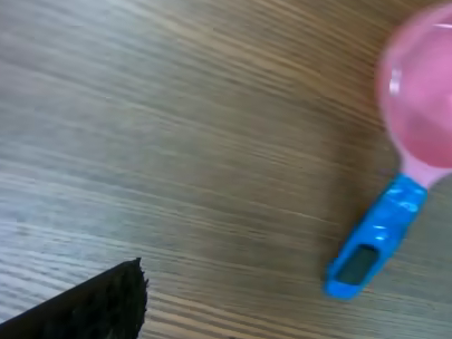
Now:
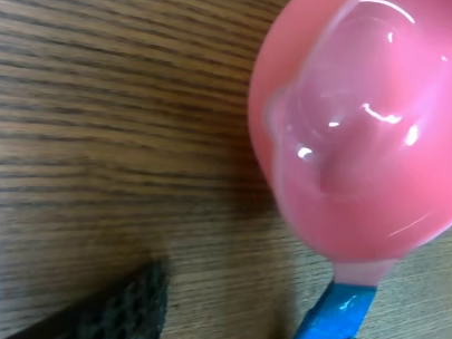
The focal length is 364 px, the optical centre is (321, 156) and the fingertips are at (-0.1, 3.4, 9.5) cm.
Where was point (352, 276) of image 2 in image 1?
[416, 173]
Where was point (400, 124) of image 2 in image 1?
out of view
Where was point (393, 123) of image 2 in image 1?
out of view
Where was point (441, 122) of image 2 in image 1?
out of view
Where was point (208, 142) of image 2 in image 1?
[352, 87]
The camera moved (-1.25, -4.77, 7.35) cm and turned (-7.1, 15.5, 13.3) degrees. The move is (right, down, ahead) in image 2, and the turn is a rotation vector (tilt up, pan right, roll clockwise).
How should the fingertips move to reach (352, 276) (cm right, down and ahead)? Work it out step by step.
Match in image 1: (416, 173)
Lens distortion: small
Corrected for the turn = (416, 173) rotated by (7.1, -15.5, -13.3) degrees = (313, 118)
Parallax in y = 118 - 276 = -158 px
Pixels from centre = 118 - 156 = -38 px
Depth = (focal length * move down - pixels from centre * move ahead) / parallax = (364 * (-4.77) - (-38) * 7.35) / (-158) = (-1736.28 - (-279.3)) / (-158) = -1456.98 / (-158) = 9.2 cm
Right of the camera = (x - centre x) * depth / focal length = (352 - 321) * 9.2 / 364 = 0.8 cm
Down from the camera = (y - centre y) * depth / focal length = (276 - 156) * 9.2 / 364 = 3.0 cm
From the fingertips = (right, down, depth) - fingertips = (0.8, 3.0, 9.2) - (-0.1, 3.4, 9.5) = (0.9, -0.4, -0.3) cm
Between the fingers? yes
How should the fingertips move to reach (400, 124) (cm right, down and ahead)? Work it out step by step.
Match in image 1: out of view, so can't triangulate
Depth: about 10.7 cm
Right of the camera = (x - centre x) * depth / focal length = (400 - 321) * 10.7 / 364 = 2.3 cm
Down from the camera = (y - centre y) * depth / focal length = (124 - 156) * 10.7 / 364 = -0.9 cm
From the fingertips = (right, down, depth) - fingertips = (2.3, -0.9, 10.7) - (-0.1, 3.4, 9.5) = (2.4, -4.3, 1.2) cm
Between the fingers? no
